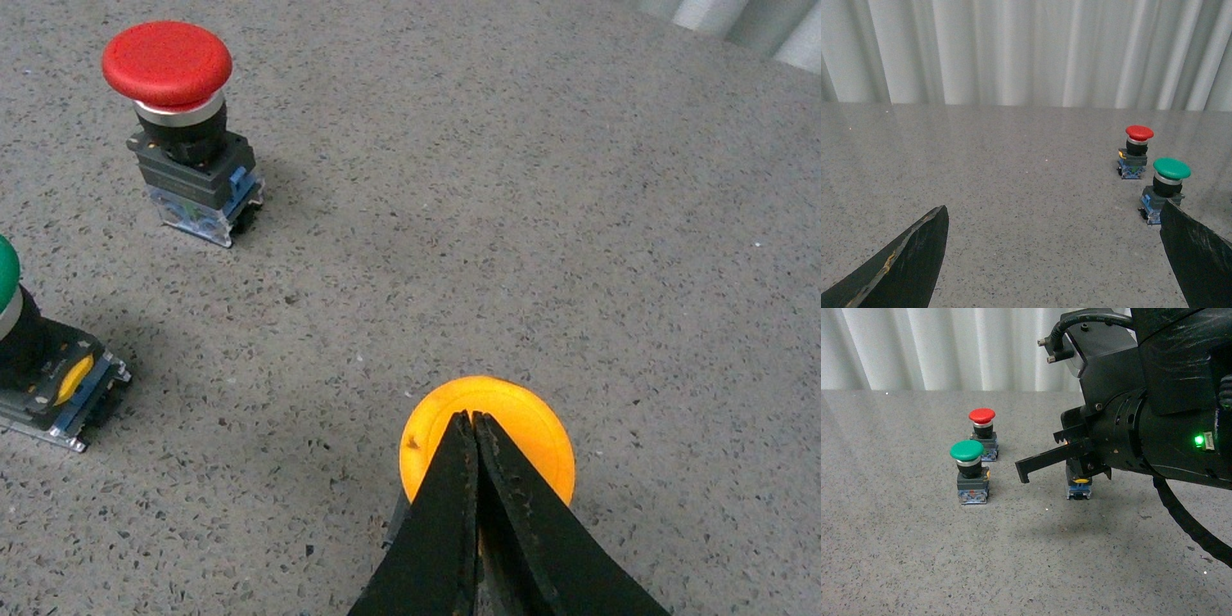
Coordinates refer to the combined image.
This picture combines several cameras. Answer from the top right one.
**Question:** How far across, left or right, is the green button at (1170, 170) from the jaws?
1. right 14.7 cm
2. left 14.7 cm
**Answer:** 1. right 14.7 cm

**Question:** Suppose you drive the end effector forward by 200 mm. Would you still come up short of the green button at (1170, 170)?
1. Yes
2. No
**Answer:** 2. No

